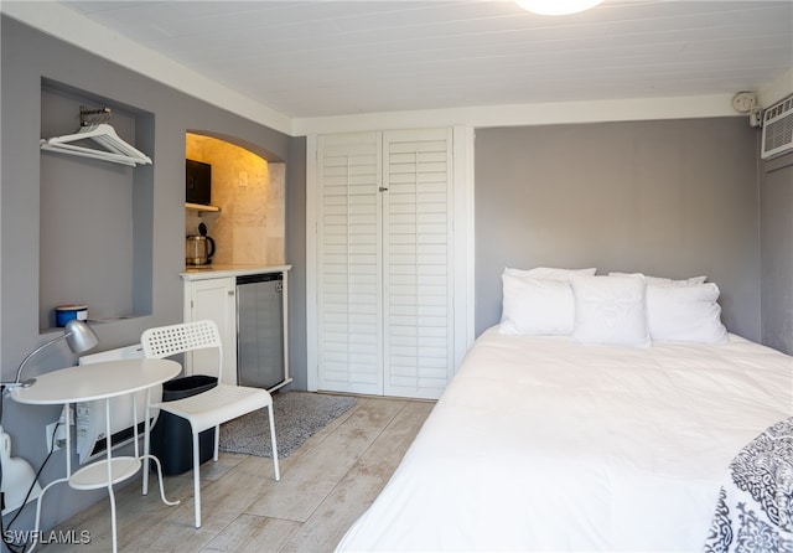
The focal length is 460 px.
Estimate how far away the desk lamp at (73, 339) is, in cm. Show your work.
Endpoints: (0, 387), (94, 331)
Real size ~ 41.1 cm
Size in the image = sqrt((94 - 0)**2 + (387 - 331)**2) = 109 px
Depth = focal length * real size / size in the image = 460 * 41.1 / 109 = 173.4 cm
